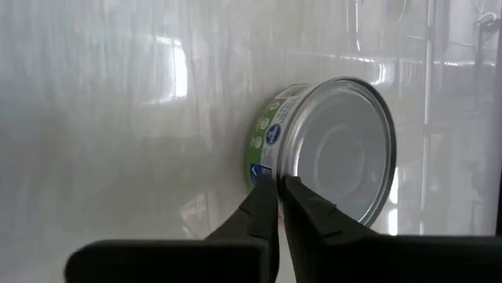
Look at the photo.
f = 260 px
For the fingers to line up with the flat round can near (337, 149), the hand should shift 3 centimeters to the right.
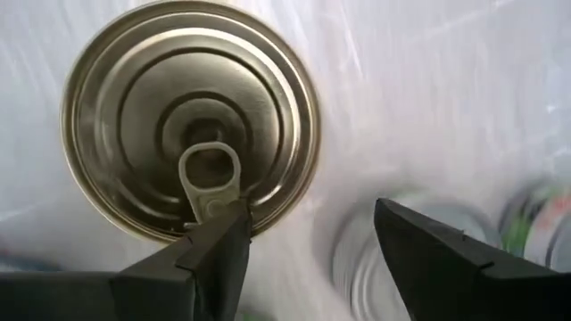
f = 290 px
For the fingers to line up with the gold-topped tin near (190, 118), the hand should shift 6 centimeters to the left.
